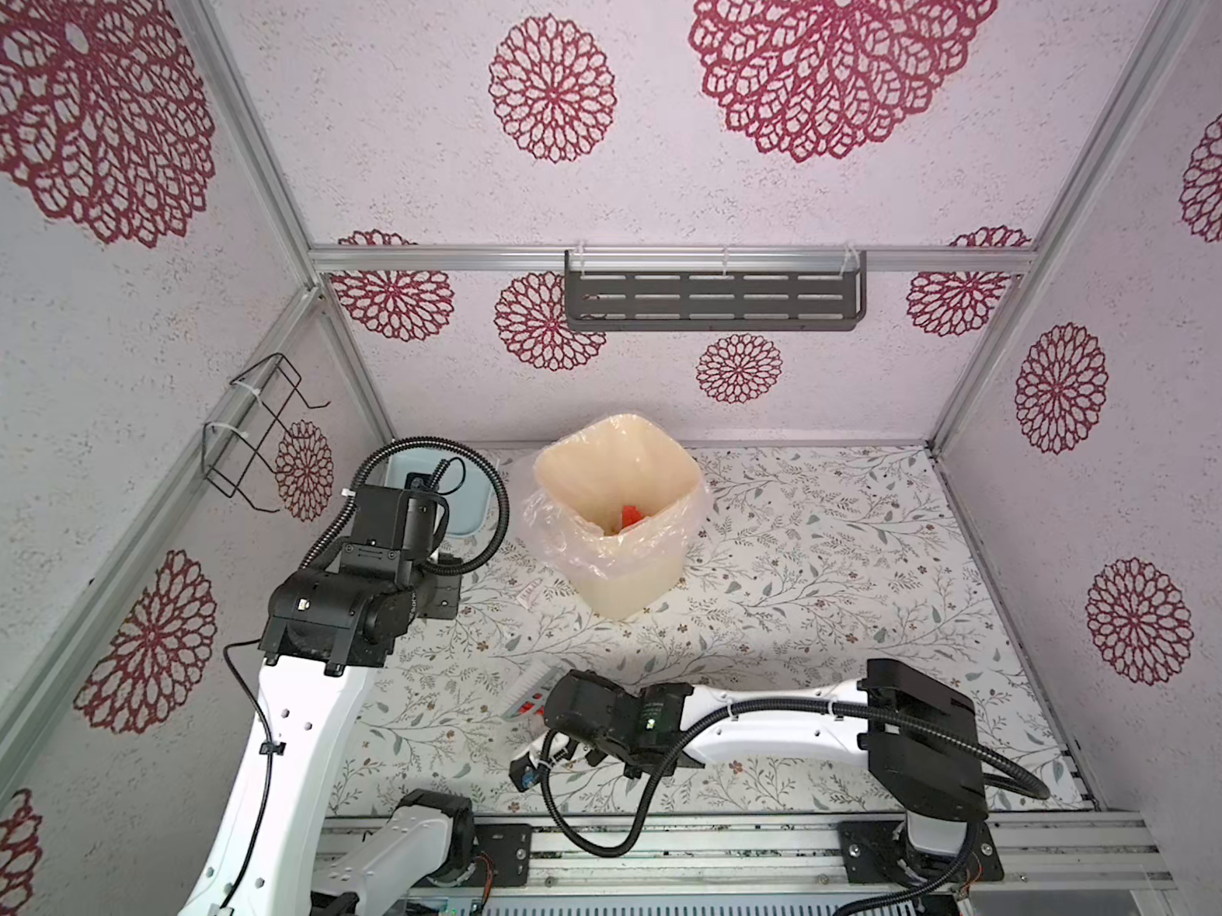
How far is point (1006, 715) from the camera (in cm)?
88.2
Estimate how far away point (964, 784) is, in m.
0.46
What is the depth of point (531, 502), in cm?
80.2
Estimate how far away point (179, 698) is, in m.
0.70
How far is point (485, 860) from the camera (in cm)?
74.5
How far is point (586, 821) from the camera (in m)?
0.79
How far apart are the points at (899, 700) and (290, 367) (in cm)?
90.4
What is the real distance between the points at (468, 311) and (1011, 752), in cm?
112.1
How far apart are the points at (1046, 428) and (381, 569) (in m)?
1.04
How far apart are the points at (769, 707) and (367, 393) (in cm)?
98.3
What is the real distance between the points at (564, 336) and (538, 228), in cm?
20.5
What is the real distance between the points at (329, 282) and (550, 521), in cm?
59.7
